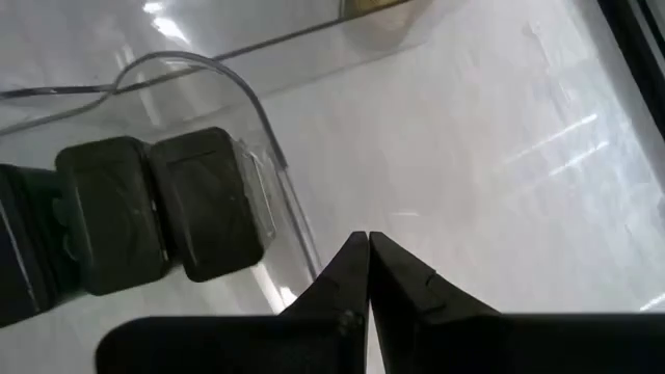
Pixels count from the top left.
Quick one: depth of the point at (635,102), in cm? Around 25.5 centimeters.
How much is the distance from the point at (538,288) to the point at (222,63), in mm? Around 270 millimeters.
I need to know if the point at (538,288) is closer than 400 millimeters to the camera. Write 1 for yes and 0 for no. 1
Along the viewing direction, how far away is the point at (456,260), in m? Around 0.233 meters.
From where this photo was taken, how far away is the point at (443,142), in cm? Around 23.7 centimeters.
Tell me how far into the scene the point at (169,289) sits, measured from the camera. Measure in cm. Around 21.0 centimeters.
